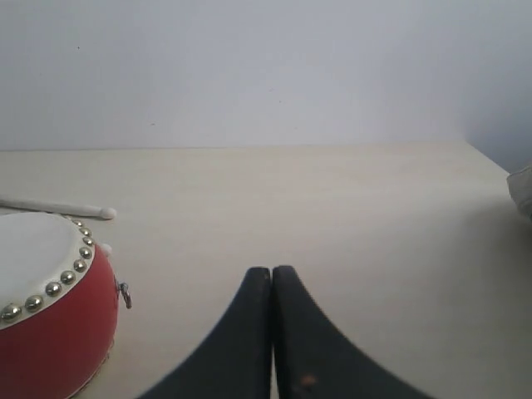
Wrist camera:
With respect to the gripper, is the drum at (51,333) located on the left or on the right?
left
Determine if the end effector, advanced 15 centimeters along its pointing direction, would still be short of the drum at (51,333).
Nope
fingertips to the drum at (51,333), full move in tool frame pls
Left: 13.5 centimeters, then down: 10.5 centimeters, then forward: 11.2 centimeters
